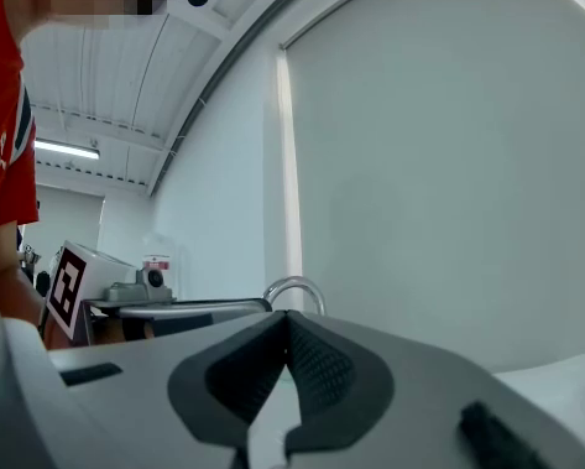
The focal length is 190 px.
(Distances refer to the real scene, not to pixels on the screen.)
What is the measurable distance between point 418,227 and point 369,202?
0.532 feet

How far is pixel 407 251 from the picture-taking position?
18.01 inches

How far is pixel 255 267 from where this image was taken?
63.5 cm

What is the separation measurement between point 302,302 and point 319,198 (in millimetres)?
393

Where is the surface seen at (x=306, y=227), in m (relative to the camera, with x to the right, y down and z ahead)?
(0.052, -0.028, 0.705)

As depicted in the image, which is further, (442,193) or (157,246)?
(157,246)

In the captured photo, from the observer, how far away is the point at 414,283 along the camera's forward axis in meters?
0.435

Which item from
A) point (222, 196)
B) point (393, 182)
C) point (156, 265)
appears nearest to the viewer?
point (393, 182)

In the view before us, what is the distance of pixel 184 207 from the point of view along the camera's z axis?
4.491 feet

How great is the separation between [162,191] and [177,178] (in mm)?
1079

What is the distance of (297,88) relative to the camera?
0.824 m

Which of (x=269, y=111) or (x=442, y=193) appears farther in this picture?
(x=269, y=111)

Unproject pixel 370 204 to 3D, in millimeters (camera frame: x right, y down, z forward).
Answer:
(237, -88, 539)

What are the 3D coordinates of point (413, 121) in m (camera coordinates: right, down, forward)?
(0.373, -0.334, 0.452)

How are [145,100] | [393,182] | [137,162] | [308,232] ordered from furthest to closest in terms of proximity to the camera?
[137,162] → [145,100] → [308,232] → [393,182]

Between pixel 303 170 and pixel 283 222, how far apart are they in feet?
0.776

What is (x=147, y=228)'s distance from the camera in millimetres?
3201

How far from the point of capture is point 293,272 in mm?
692

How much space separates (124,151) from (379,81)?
11.063 feet

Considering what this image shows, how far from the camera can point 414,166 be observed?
45.4 cm

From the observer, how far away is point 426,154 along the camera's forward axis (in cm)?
43.1

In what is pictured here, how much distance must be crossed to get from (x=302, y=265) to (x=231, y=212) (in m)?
0.384

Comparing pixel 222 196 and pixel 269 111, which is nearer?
pixel 269 111
